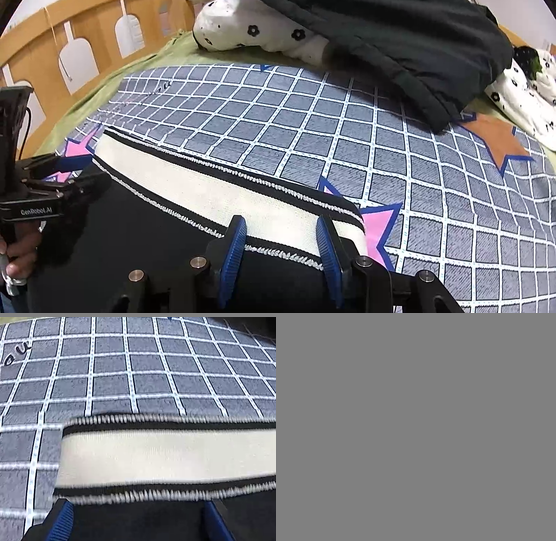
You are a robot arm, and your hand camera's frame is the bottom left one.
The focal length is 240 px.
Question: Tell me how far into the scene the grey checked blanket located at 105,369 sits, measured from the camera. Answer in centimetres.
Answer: 25.3 cm.

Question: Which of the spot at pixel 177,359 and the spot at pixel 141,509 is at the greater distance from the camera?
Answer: The spot at pixel 177,359.

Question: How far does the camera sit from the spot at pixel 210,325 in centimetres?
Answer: 33.0 cm.

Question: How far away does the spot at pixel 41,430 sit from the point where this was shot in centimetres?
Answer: 19.2 cm.

